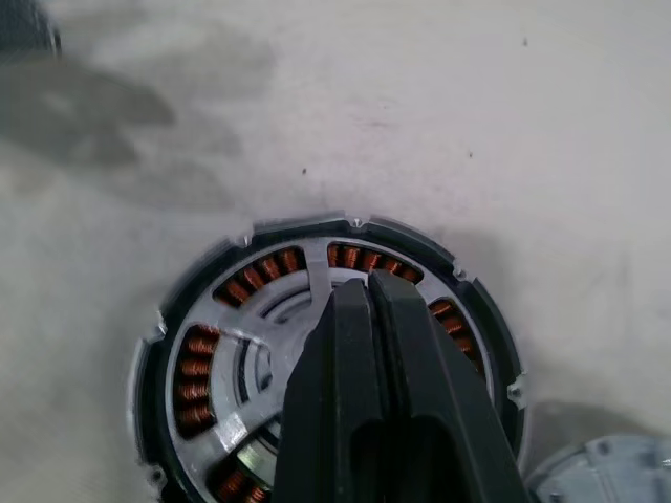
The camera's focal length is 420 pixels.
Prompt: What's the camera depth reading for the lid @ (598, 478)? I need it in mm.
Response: 98

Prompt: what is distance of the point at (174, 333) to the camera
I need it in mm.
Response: 109

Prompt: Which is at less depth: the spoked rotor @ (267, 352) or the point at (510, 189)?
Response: spoked rotor @ (267, 352)

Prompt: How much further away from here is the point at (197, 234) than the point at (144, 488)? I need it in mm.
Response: 44

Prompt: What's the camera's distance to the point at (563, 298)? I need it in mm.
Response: 137

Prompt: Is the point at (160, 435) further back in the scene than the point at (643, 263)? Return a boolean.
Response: False

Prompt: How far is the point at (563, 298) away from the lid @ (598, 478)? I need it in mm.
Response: 57

